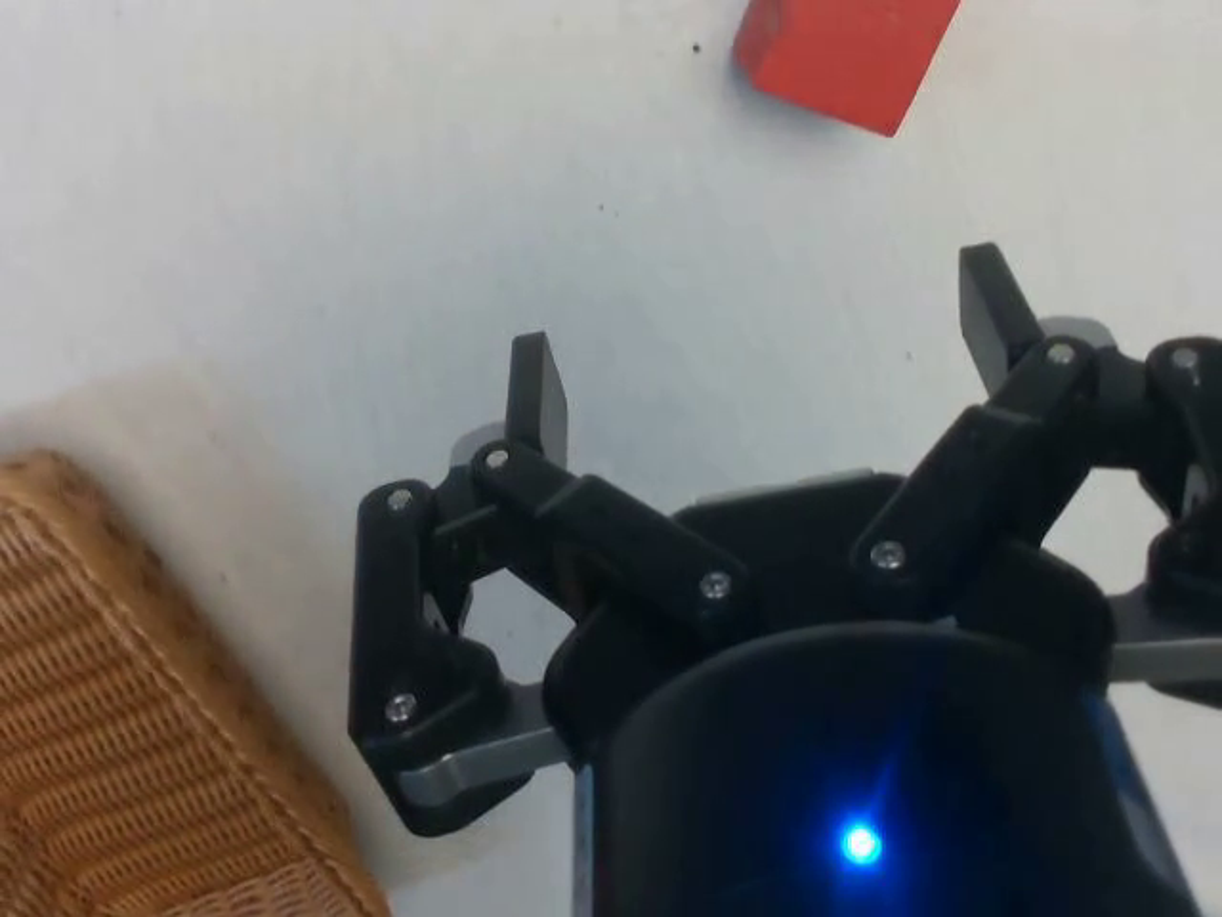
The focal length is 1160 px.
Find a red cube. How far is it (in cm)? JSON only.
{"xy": [842, 54], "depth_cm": 35.3}
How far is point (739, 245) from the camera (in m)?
0.435
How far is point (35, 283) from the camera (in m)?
0.424
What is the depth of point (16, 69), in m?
0.386
